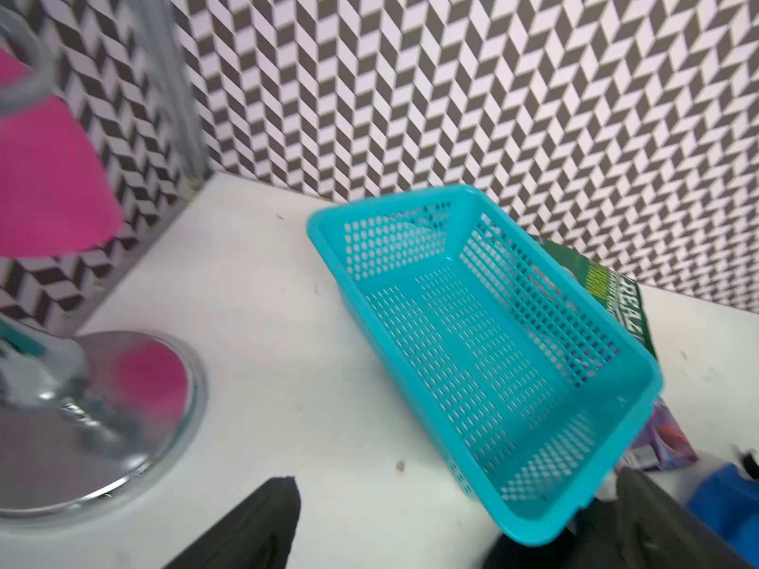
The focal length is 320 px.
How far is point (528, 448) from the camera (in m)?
0.354
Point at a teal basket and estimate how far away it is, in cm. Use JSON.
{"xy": [530, 384], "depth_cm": 42.6}
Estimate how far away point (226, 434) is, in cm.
29.8
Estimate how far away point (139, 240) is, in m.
0.397
